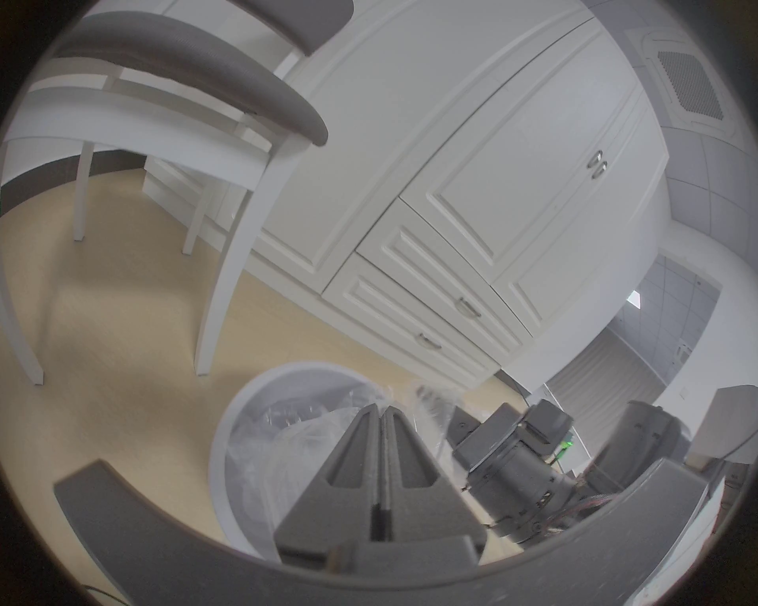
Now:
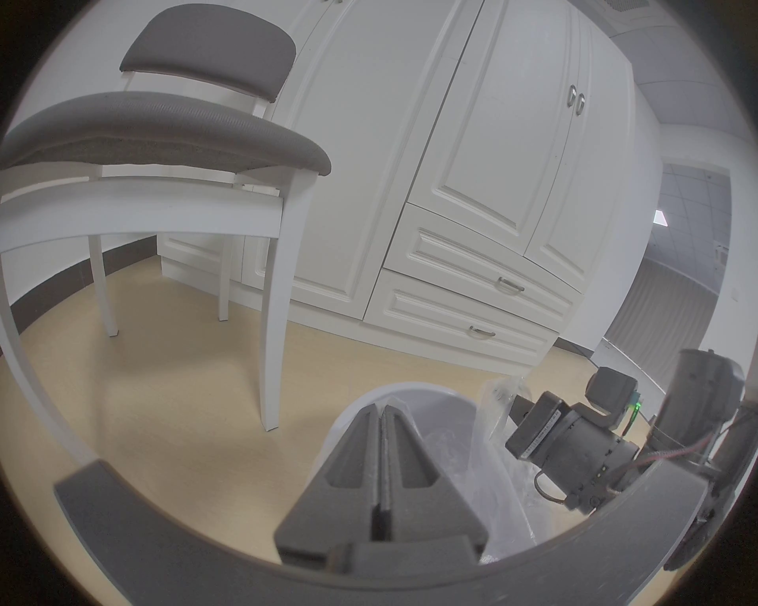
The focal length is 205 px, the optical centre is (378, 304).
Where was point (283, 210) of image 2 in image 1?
[266, 166]
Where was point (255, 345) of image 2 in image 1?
[209, 287]
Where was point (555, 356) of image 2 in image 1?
[492, 385]
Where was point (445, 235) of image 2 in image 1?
[424, 241]
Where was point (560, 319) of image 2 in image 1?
[506, 354]
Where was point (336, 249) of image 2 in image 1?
[316, 218]
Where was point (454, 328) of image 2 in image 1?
[404, 329]
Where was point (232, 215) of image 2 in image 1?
[218, 157]
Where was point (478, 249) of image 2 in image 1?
[450, 264]
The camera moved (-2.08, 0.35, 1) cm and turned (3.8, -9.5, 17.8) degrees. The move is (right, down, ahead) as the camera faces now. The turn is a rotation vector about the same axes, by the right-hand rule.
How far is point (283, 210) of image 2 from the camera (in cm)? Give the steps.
Match in image 1: (266, 166)
Lens distortion: too large to triangulate
Depth ≈ 16.9 cm
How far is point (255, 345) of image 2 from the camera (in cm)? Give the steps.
Match in image 1: (209, 287)
Lens distortion: too large to triangulate
Depth ≈ 48.9 cm
